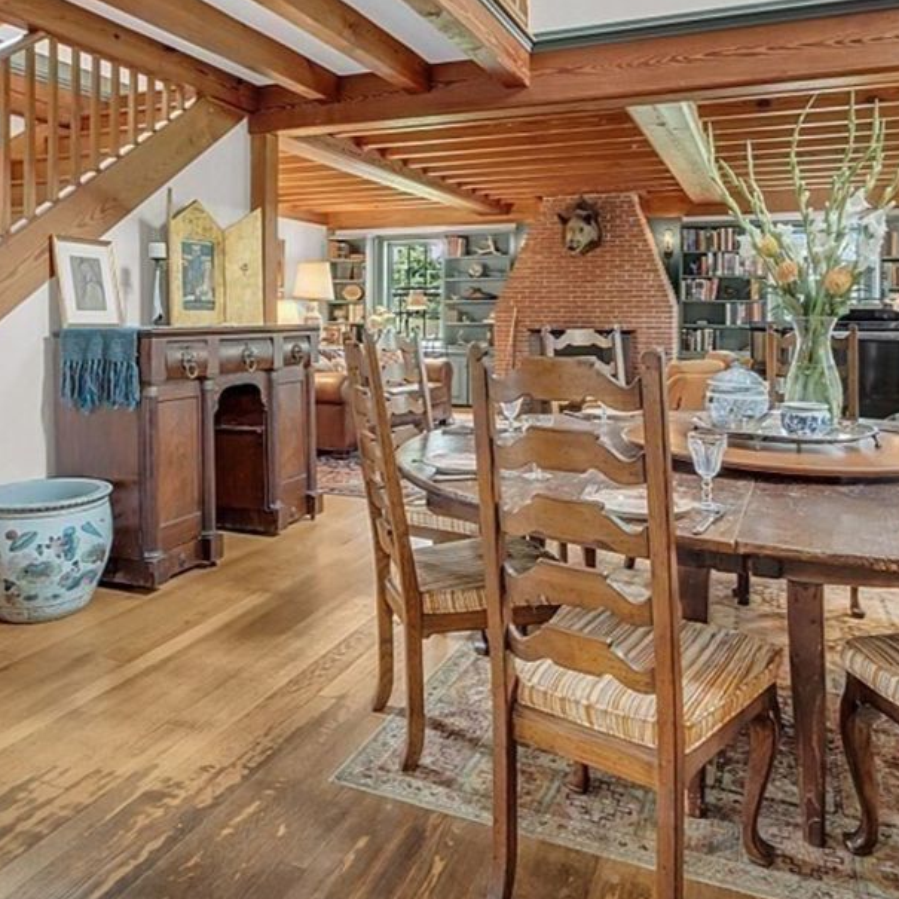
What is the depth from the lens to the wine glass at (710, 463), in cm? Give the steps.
Opposite edges: (714, 428), (702, 511)
Actual span parallel to the image plane ≈ 18.3 cm
Span in the image = √((714 - 702)² + (511 - 428)²) = 84 px
Focal length ≈ 820 px
Depth = focal length × actual span / span in the image = 820 × 18.3 / 84 = 178.6 cm
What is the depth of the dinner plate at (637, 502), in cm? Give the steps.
Opposite edges: (593, 501), (697, 501)
Actual span parallel to the image plane ≈ 22.7 cm
Span in the image = 697 - 593 = 104 px
Depth = focal length × actual span / span in the image = 820 × 22.7 / 104 = 179.0 cm
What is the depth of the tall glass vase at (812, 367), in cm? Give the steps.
Opposite edges: (834, 316), (834, 420)
Actual span parallel to the image plane ≈ 31.7 cm
Span in the image = 420 - 316 = 104 px
Depth = focal length × actual span / span in the image = 820 × 31.7 / 104 = 249.9 cm
